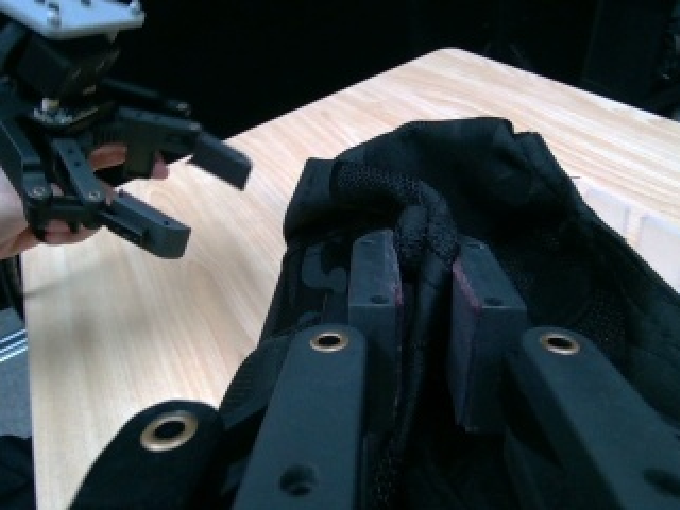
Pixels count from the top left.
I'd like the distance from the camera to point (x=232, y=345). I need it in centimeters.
roughly 34.1 cm
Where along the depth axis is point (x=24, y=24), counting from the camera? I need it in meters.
roughly 0.225 m
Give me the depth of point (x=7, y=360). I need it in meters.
roughly 1.397 m
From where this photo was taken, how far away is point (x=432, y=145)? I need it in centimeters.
roughly 13.5 cm
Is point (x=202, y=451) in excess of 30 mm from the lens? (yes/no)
yes
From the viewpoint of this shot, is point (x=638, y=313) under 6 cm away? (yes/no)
no
